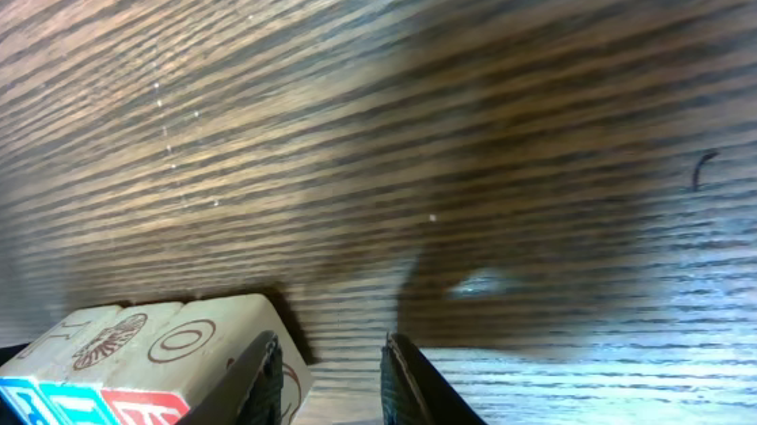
1. Which direction along the image's vertical axis must the gripper shift to point at the red-lettered block located at column 149, row 412?
Go down to aim at the red-lettered block located at column 149, row 412.
2. Determine if the red-lettered block located at column 149, row 412 is positioned left of the end effector. Return a boolean.
true
